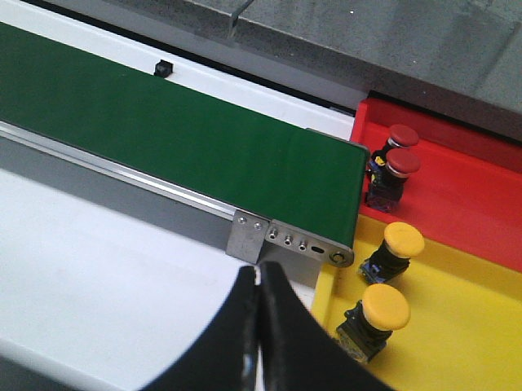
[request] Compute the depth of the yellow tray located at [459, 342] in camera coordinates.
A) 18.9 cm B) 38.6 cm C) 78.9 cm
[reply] B)
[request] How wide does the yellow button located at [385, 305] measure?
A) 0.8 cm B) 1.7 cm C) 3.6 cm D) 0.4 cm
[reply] C)
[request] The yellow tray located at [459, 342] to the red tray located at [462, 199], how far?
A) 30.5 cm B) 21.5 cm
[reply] B)
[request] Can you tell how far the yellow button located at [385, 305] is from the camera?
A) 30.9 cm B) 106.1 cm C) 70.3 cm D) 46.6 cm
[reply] A)
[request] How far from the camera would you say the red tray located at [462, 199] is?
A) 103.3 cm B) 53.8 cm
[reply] B)
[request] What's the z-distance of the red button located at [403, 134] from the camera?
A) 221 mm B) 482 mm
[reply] B)
